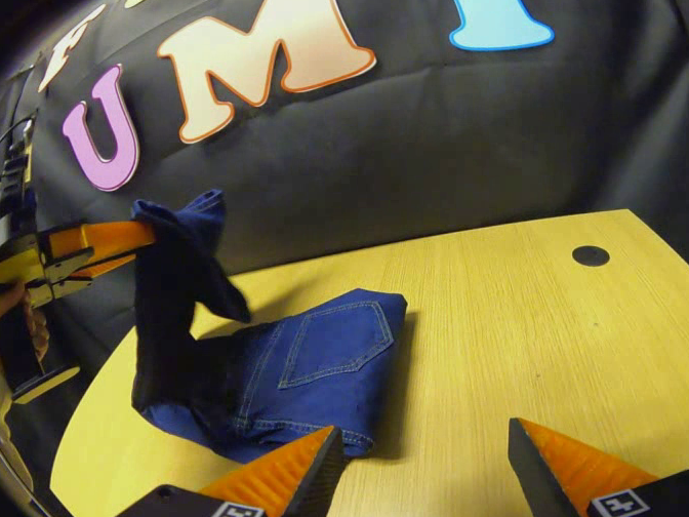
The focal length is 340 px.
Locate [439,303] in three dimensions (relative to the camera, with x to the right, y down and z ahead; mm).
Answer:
(121, 65, 405)

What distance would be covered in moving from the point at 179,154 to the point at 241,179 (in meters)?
0.153

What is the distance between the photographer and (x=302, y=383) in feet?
0.987

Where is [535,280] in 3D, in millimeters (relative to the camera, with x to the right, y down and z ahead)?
(243, 29, 367)

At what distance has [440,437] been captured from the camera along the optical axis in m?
0.237

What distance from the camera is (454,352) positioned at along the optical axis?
0.322 m

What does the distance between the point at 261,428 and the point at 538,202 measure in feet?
1.836

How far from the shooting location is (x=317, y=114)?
48.2 cm

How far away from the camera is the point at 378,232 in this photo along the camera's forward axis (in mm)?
589

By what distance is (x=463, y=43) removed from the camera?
37.1 cm

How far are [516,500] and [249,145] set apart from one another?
63.5 cm

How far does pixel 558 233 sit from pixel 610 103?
0.947ft

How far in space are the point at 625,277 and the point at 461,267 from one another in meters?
0.236

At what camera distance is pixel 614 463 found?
0.063 metres

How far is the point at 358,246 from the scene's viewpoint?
0.614 meters

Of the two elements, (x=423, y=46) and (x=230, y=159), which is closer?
(x=423, y=46)

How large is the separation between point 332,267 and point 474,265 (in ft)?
0.842

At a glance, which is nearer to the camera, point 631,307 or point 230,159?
point 631,307

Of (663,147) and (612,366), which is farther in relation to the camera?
(663,147)

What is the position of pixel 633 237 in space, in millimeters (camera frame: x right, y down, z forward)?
(425, -51, 351)

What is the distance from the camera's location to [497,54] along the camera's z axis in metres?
0.368
